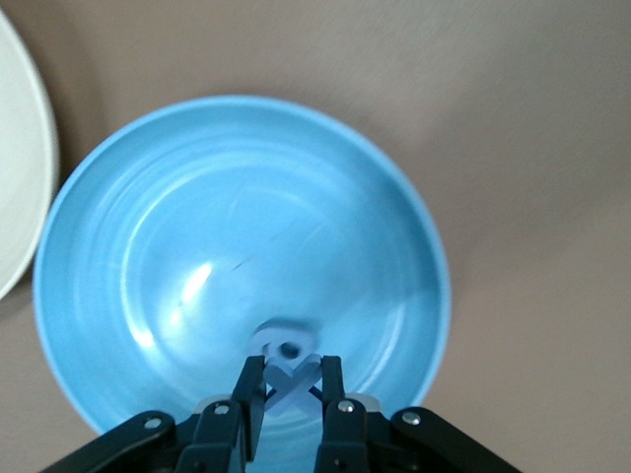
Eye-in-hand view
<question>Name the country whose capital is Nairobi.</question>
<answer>Nairobi is the capital of Kenya.</answer>
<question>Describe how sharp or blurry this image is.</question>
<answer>The image is somewhat soft and blurry overall.</answer>
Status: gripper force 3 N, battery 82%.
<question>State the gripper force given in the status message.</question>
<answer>The gripper force is 3 N.</answer>
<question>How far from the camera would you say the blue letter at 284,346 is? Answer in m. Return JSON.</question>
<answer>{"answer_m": 0.204}</answer>
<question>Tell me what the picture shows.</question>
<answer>A black gripper holds a light blue, X-shaped piece over a round blue dish on a beige surface, with part of a white round dish at the left edge.</answer>
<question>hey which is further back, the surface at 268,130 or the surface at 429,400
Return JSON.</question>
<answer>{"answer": "surface at 429,400"}</answer>
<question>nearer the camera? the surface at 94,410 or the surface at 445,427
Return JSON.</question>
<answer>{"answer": "surface at 445,427"}</answer>
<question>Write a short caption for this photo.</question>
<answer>A black gripper holding a pale blue piece above a blue dish.</answer>
